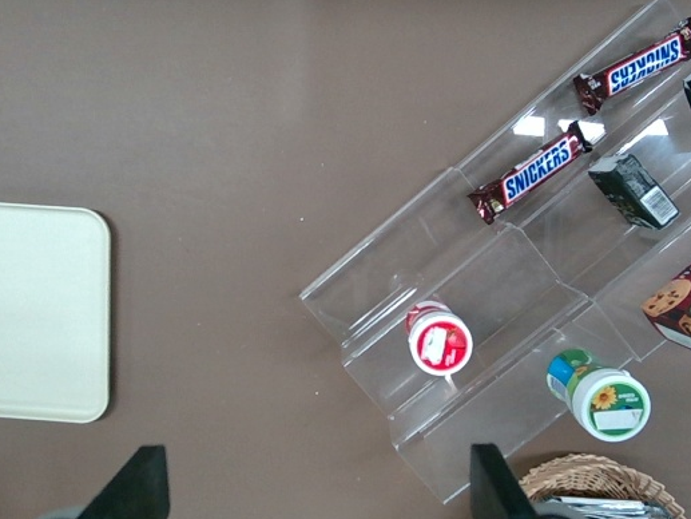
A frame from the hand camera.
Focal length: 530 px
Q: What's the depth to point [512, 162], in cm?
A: Its depth is about 58.0 centimeters.
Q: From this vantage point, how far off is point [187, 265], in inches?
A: Around 24.0 inches.
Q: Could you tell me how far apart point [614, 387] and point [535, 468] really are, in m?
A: It comes to 0.271 meters.
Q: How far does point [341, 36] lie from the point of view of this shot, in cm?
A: About 57.5 centimeters.
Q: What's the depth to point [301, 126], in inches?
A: Around 23.1 inches.
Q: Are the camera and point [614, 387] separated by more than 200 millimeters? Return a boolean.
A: true
